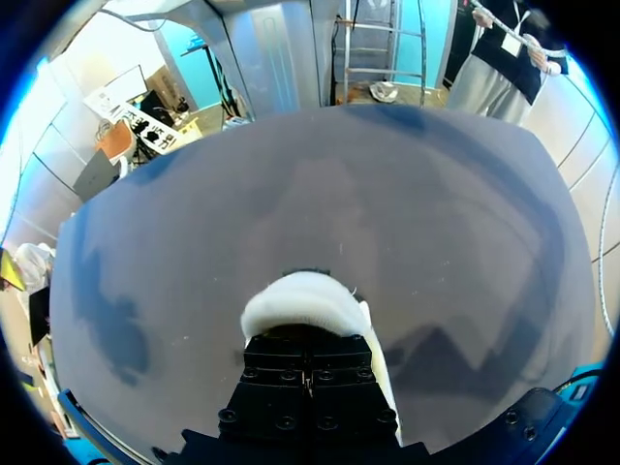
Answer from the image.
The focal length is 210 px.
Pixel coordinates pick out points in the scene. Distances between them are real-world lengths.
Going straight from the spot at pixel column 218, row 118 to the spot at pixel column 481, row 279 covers 215.8cm.
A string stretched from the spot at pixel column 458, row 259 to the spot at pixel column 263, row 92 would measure 62.7cm.
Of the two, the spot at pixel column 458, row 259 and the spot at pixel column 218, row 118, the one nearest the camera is the spot at pixel column 458, row 259.
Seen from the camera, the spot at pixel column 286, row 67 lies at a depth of 40.9cm.
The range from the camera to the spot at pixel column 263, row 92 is 49.0cm.
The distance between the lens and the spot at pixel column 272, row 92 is 48.3cm.
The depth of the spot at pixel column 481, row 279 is 16.3cm.
